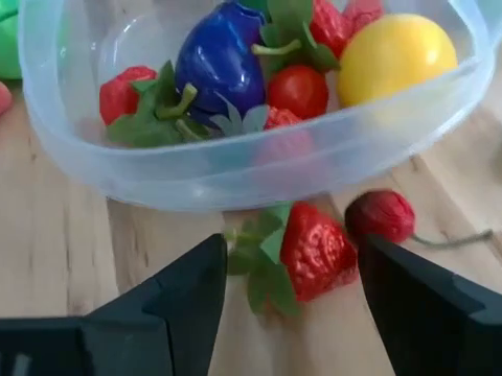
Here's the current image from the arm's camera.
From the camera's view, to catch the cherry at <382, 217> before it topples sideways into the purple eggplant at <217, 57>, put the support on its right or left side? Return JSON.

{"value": "left"}

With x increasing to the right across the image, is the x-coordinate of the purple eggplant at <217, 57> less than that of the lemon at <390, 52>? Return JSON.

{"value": "yes"}

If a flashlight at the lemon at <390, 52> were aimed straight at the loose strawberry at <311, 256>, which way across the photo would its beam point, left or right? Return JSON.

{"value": "left"}

